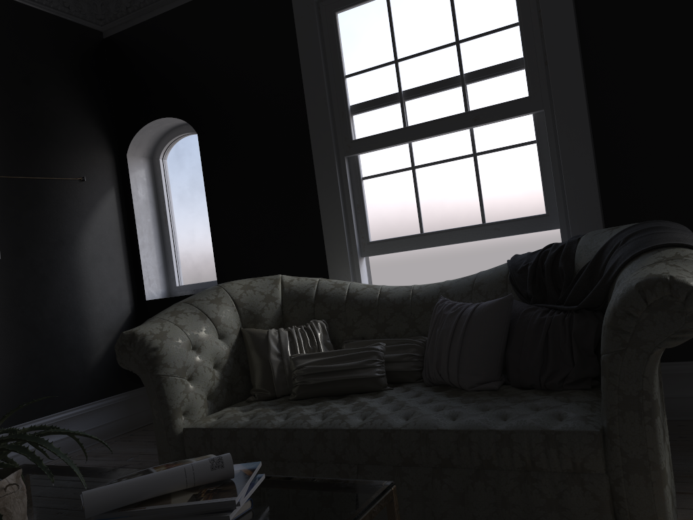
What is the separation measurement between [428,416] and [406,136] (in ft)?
6.98

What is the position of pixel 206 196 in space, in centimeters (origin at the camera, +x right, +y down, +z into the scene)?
(-115, -63, 496)

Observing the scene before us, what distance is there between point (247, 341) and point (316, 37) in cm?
222

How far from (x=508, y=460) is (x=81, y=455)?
349 centimetres

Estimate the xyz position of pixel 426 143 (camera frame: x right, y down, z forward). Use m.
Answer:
(0.53, -0.86, 4.03)

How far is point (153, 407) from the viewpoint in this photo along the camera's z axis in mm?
3092

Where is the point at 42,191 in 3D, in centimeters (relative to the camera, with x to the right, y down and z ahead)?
(-237, -63, 467)

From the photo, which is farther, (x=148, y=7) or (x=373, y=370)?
(x=148, y=7)

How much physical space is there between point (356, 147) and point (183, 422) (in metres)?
2.17

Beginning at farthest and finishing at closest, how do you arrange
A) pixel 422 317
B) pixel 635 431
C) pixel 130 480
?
pixel 422 317 > pixel 635 431 > pixel 130 480

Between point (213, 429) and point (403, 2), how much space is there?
116 inches

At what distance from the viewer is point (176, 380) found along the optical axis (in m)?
3.12

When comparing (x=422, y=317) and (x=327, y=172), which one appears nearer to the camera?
(x=422, y=317)

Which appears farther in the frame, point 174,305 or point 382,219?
point 382,219

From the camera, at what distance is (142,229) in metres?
5.41

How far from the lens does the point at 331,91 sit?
4244 mm

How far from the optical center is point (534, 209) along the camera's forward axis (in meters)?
3.73

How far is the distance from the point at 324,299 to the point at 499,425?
1631 millimetres

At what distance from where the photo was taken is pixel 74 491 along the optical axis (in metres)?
1.73

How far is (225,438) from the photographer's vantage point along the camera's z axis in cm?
290

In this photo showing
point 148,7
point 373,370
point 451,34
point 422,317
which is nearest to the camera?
point 373,370

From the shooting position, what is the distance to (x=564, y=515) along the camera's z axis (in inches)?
84.8

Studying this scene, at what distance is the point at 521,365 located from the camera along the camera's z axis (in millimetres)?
2756
